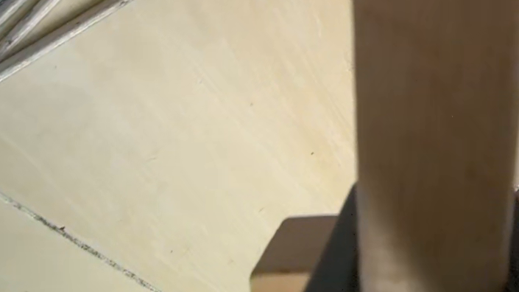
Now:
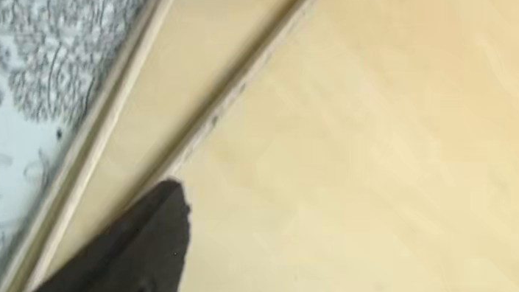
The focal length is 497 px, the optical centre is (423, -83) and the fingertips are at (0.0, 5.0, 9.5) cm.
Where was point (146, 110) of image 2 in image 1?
out of view
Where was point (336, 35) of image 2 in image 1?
out of view
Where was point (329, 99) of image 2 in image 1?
out of view
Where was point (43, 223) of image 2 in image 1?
out of view
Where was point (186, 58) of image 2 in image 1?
out of view
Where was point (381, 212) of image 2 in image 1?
[271, 59]
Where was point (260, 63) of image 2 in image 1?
out of view
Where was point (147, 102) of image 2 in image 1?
out of view
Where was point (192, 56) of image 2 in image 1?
out of view
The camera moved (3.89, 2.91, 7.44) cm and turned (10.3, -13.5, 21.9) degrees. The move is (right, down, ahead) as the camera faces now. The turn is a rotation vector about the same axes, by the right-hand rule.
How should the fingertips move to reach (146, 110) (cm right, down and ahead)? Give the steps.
Same point in image 1: out of view, so can't triangulate
Depth by eye ≈ 17.1 cm
Right of the camera ≈ -9.6 cm
Down from the camera ≈ 6.2 cm
From the fingertips = (right, down, depth) − fingertips = (-9.6, 6.2, 17.1) − (0.0, 5.0, 9.5) = (-9.6, 1.2, 7.6) cm
Between the fingers? no
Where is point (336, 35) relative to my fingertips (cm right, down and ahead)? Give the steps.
Same point in image 1: out of view, so can't triangulate
Depth by eye ≈ 20.0 cm
Right of the camera ≈ -3.5 cm
Down from the camera ≈ 4.4 cm
From the fingertips = (right, down, depth) − fingertips = (-3.5, 4.4, 20.0) − (0.0, 5.0, 9.5) = (-3.5, -0.6, 10.5) cm
Between the fingers? no
